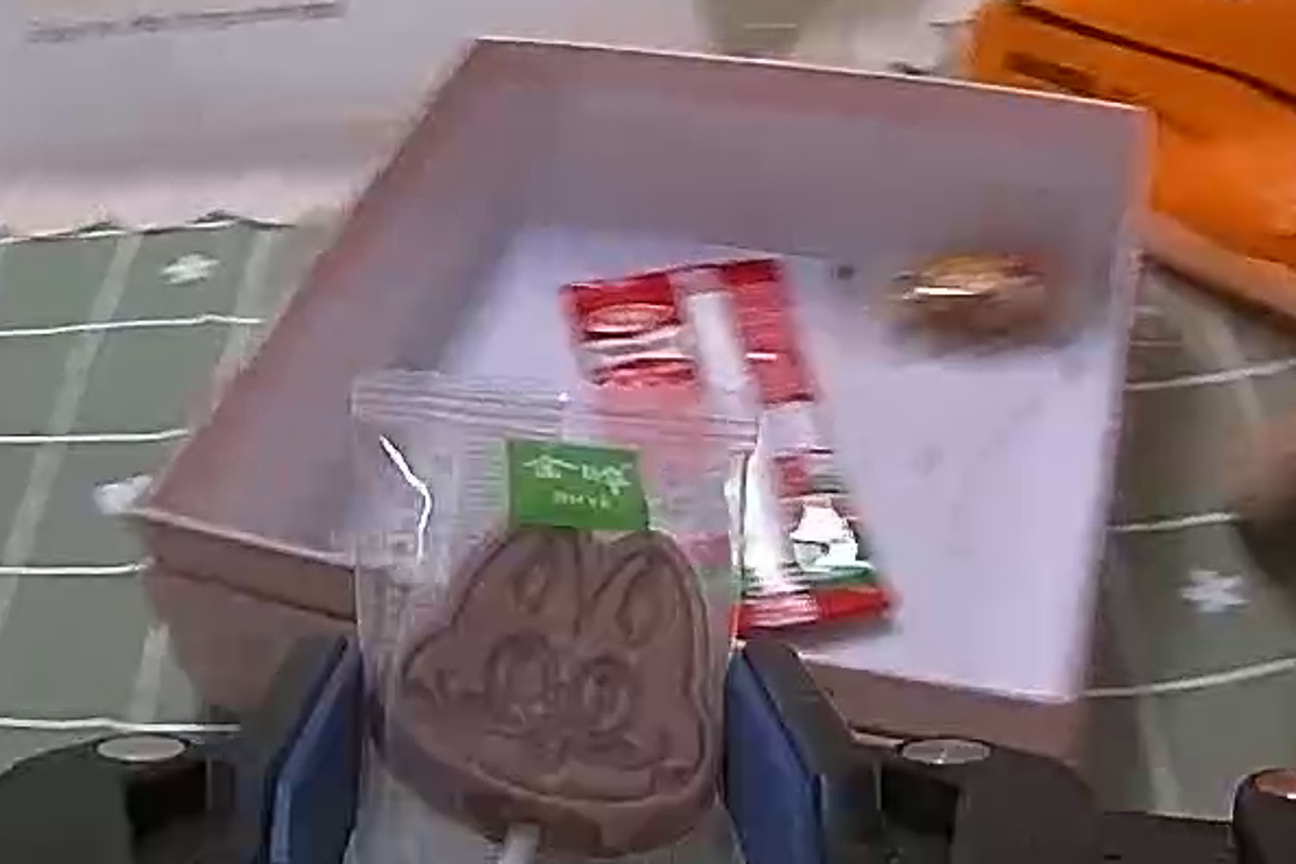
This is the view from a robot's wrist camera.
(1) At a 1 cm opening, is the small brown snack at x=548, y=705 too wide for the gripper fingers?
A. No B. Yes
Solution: B. Yes
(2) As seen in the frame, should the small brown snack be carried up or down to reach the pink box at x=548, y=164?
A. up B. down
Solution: A. up
